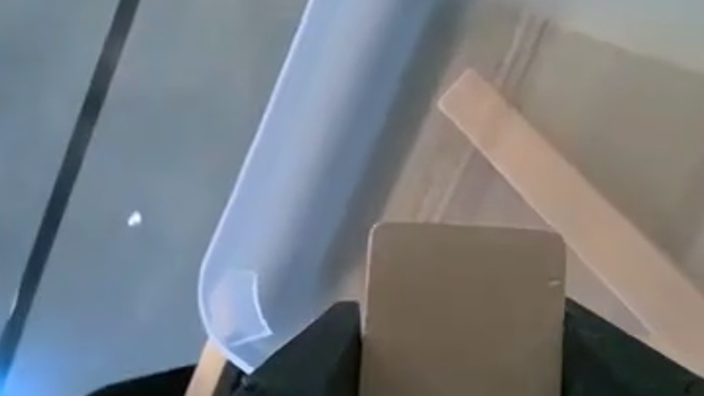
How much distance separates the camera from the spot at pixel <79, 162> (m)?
It's about 1.67 m away.

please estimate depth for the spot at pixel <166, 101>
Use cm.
Roughly 152 cm from the viewpoint.

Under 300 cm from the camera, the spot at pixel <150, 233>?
Yes.

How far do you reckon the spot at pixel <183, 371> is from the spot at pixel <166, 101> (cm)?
About 132 cm apart.

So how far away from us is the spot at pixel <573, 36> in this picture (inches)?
Estimated at 7 in.

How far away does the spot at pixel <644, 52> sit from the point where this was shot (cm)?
18 cm, roughly.

